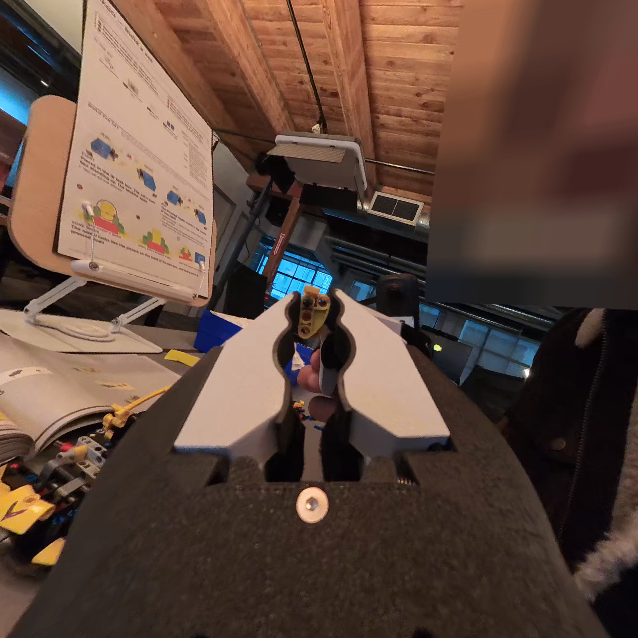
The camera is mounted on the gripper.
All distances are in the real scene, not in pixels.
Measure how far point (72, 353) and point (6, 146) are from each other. 26.6 centimetres
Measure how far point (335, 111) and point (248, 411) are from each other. 425.5 centimetres
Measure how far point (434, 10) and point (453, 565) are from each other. 326.5 centimetres
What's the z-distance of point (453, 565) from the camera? 4.3 centimetres
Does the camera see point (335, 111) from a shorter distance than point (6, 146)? no
